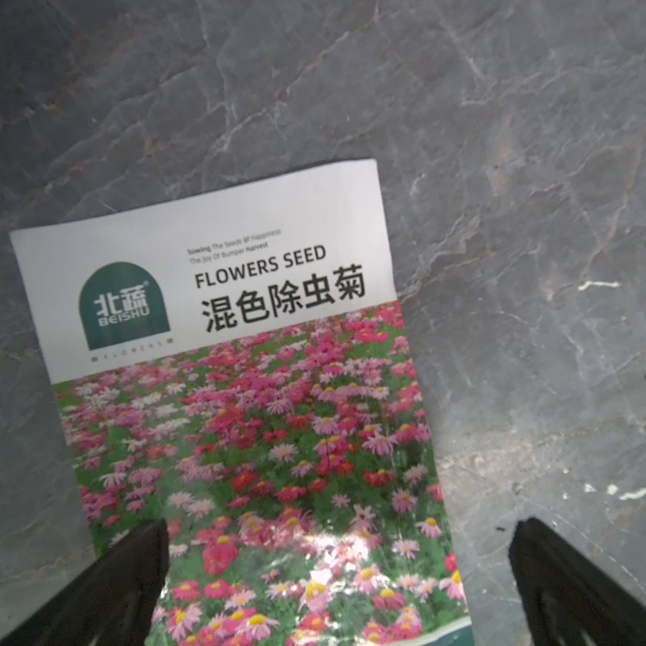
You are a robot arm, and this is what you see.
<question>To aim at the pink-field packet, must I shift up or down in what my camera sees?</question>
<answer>up</answer>
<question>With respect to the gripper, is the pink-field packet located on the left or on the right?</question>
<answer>left</answer>
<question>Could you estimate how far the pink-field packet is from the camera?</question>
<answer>117 mm</answer>
